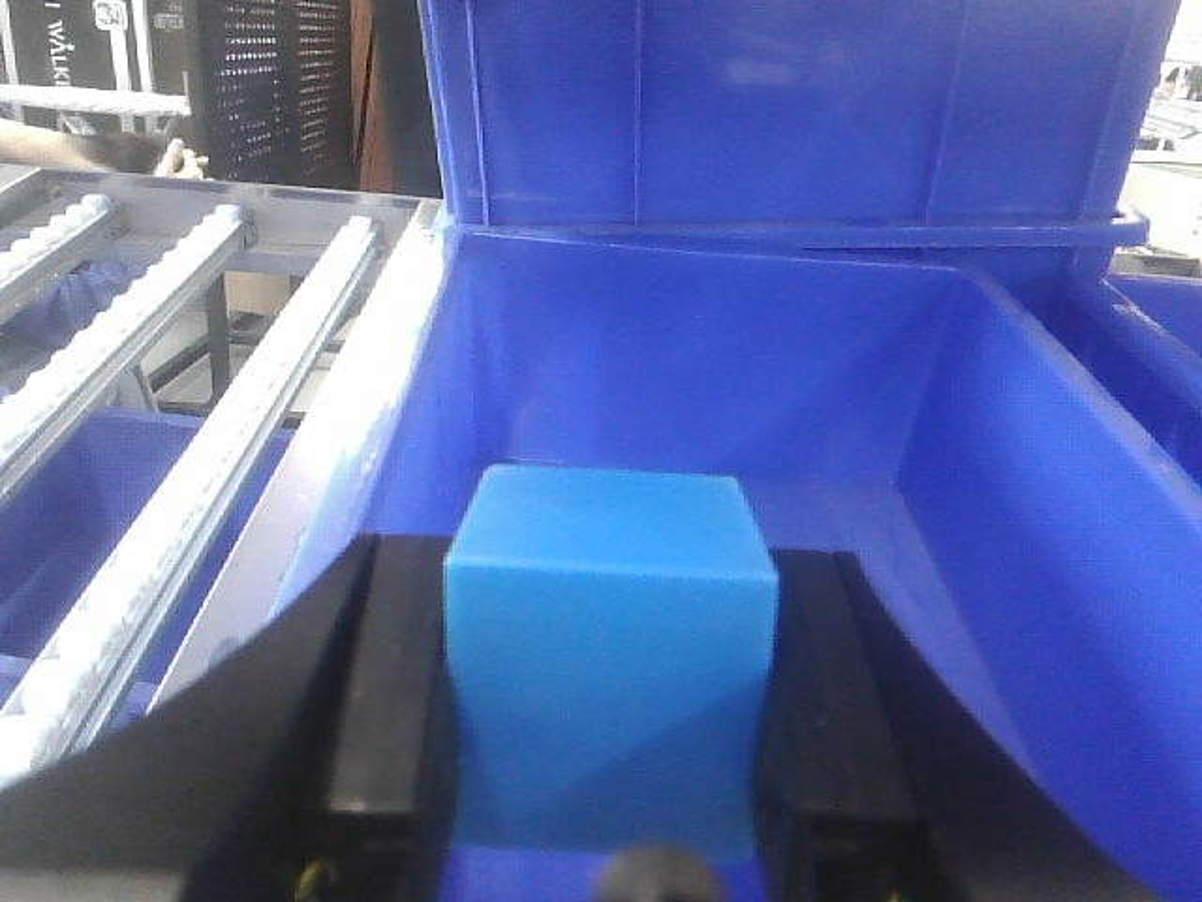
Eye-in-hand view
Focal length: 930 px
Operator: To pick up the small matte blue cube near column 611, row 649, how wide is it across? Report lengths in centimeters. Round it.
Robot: About 3 centimeters, judging by the image.
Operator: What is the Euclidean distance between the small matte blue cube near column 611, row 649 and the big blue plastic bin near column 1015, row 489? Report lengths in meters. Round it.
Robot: About 0.48 meters, straight-line.
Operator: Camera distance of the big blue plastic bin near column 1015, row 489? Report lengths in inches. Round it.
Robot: Its depth is about 20 inches.
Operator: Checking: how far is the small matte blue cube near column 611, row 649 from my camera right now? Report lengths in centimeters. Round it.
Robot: Somewhere near 10 centimeters.
